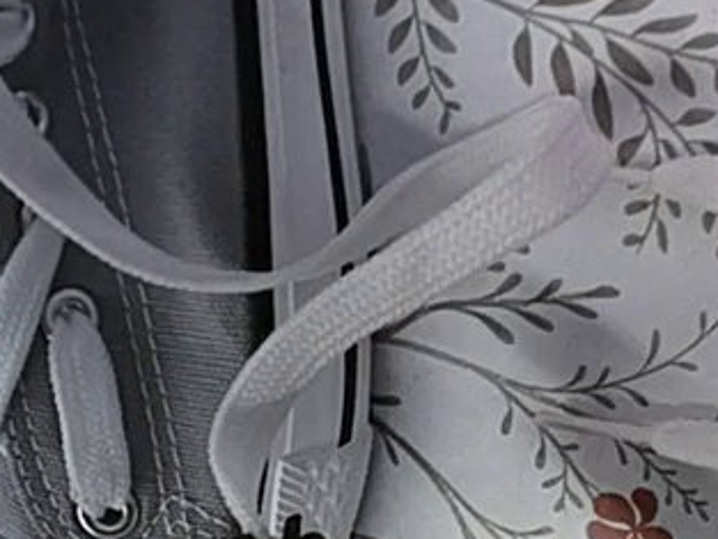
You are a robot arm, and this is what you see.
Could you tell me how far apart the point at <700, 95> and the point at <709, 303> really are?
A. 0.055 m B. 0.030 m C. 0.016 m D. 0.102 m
B
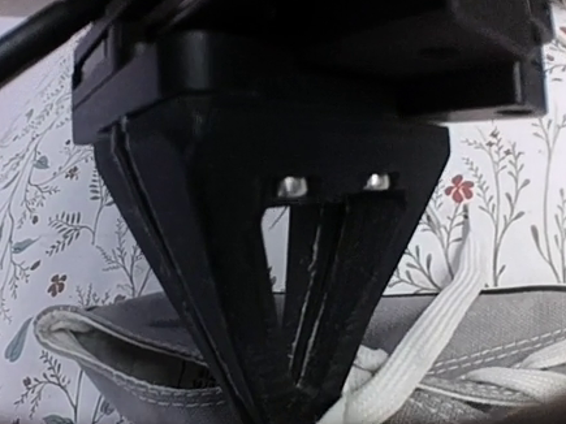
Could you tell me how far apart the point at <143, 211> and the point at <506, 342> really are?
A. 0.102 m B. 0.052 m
A
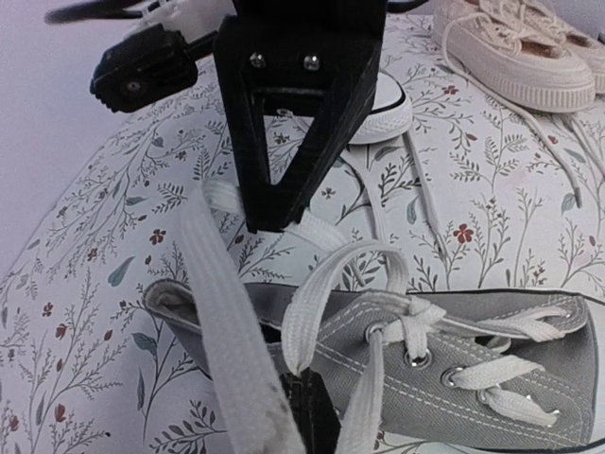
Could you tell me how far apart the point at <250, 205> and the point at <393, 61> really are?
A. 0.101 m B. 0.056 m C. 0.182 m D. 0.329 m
D
